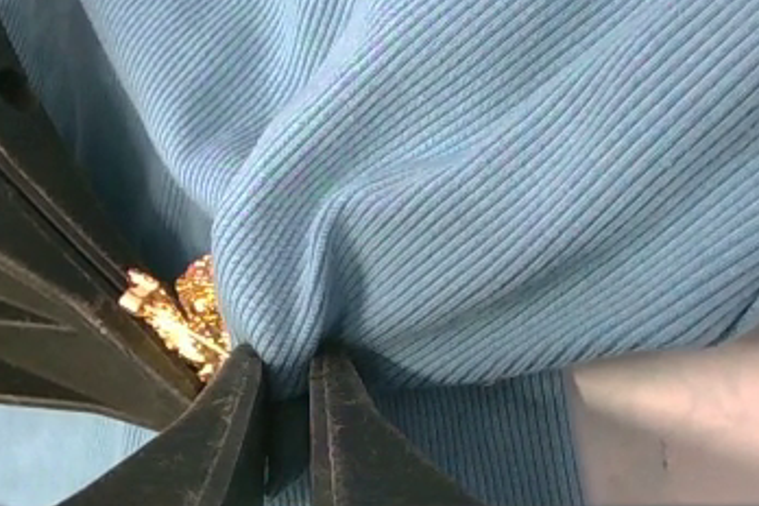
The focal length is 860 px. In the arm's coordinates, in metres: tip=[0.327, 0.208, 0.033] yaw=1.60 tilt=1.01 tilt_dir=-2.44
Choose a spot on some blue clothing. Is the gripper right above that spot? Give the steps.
Blue clothing: pixel (533, 49)
Where the gripper would land: (354, 346)
Gap right in the image ~ 0.045 m
Gap up in the image ~ 0.051 m
Image right, in the arm's axes = (cos(yaw), sin(yaw)) = (cos(1.60), sin(1.60)) = (-0.029, 1.000)
Image up, in the arm's axes = (-sin(yaw), cos(yaw)) = (-1.000, -0.029)
Move = gap right * image right + gap up * image up = 0.045 * (-0.029, 1.000) + 0.051 * (-1.000, -0.029) = (-0.052, 0.044) m
New position = tip + move = (0.327, 0.208) + (-0.052, 0.044) = (0.275, 0.252) m
Length of the move = sqrt((-0.052)**2 + 0.044**2) = 0.068 m
Lined up (within 0.02 m)? 0.068 >= 0.02, so no
